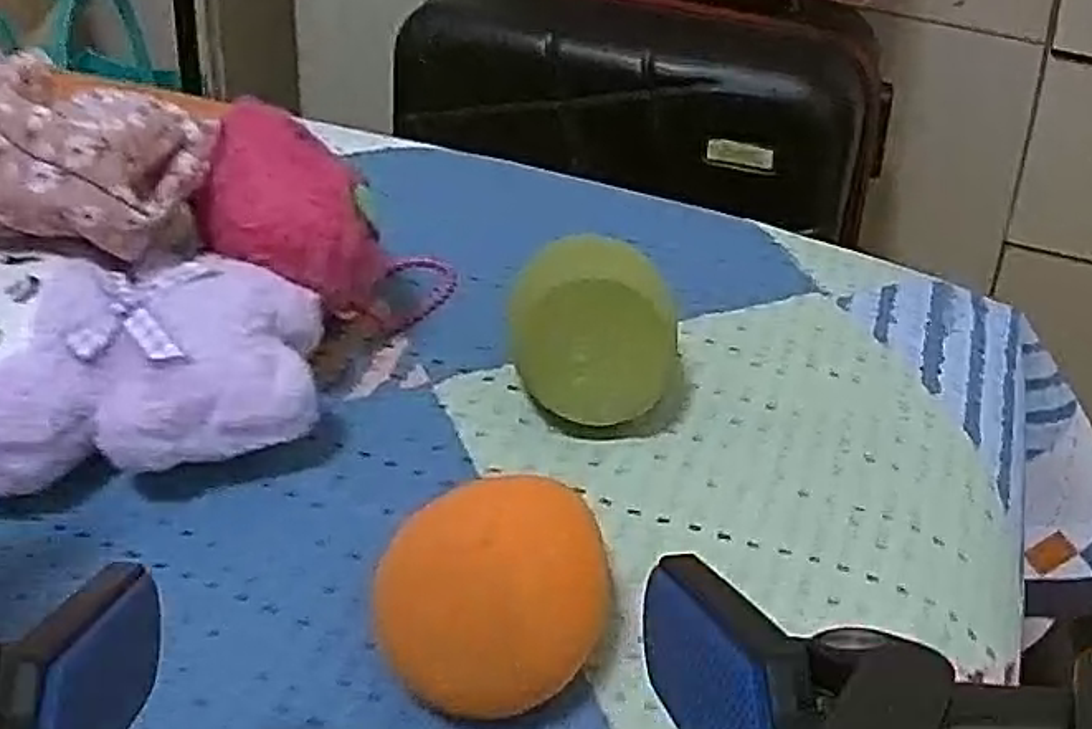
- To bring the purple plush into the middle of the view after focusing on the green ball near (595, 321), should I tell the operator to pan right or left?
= left
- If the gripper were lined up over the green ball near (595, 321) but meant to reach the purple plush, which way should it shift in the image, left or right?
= left
